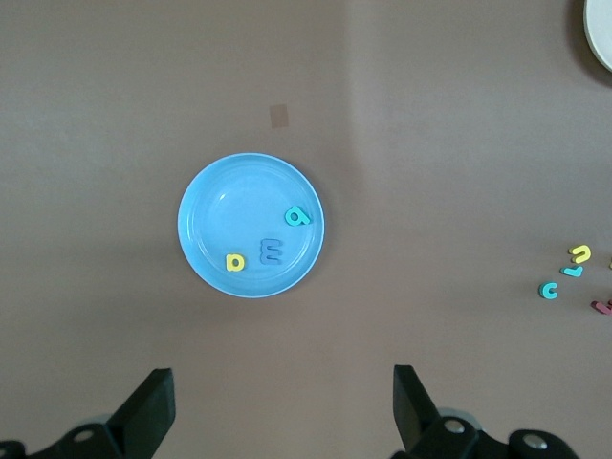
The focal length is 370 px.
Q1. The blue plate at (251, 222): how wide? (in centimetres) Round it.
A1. Probably around 20cm.

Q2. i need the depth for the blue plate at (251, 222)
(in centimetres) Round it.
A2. 52cm or so.

